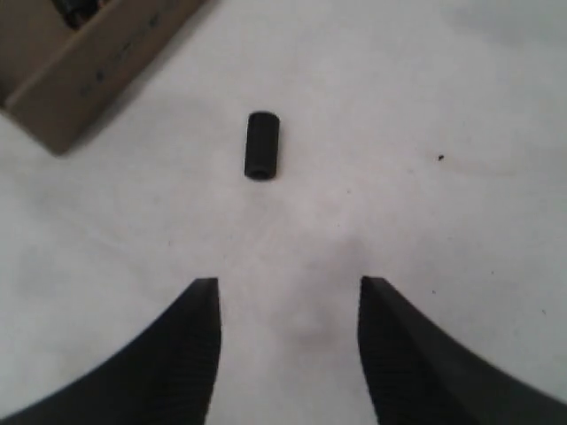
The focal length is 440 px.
depth reading for pixel [81, 172] = 0.24 m.
pixel [433, 398] camera distance = 0.07 m.
range to pixel [298, 235] = 0.24 m.
